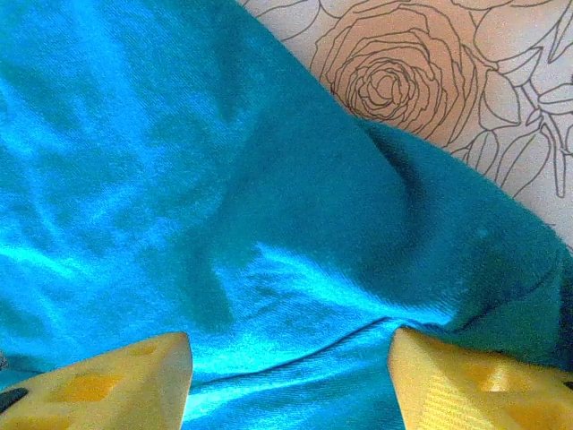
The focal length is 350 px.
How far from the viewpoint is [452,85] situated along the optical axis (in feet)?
0.242

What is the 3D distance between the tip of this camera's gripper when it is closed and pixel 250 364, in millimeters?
18

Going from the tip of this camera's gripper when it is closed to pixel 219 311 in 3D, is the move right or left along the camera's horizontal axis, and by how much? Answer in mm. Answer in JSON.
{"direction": "left", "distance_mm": 21}

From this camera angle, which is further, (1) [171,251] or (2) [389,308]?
(1) [171,251]

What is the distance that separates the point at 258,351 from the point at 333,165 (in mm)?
57

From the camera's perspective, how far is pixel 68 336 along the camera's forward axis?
0.415 feet

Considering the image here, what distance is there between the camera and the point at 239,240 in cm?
9.3

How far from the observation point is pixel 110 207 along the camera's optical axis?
0.109 m

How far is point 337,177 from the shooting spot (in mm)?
81

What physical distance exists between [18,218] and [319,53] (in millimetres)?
115

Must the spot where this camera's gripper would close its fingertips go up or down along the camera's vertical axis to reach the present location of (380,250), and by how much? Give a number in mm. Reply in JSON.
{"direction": "up", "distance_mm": 28}

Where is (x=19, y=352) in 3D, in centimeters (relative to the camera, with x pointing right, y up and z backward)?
(-10.6, -5.4, -13.5)

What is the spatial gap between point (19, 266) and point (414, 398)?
0.451ft

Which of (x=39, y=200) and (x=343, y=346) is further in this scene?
(x=39, y=200)

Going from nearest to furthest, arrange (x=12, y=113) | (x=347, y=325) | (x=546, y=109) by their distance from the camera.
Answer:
1. (x=546, y=109)
2. (x=347, y=325)
3. (x=12, y=113)

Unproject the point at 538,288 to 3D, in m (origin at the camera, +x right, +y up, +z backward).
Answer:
(0.051, -0.015, -0.071)

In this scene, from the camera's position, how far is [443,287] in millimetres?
74

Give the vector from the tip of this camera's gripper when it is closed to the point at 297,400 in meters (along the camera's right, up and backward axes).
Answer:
(0.001, -0.019, -0.009)

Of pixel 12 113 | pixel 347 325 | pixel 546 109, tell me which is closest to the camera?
pixel 546 109

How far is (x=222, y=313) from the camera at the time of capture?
101 mm

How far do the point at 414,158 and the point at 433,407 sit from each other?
0.170 ft

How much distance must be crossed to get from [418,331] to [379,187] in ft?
0.124

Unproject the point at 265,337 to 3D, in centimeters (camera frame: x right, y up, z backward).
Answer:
(-0.7, -3.4, -9.7)

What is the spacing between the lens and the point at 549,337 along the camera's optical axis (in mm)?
71

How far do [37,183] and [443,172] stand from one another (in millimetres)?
124

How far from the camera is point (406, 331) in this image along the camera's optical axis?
0.283 feet

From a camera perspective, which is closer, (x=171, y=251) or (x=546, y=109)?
(x=546, y=109)
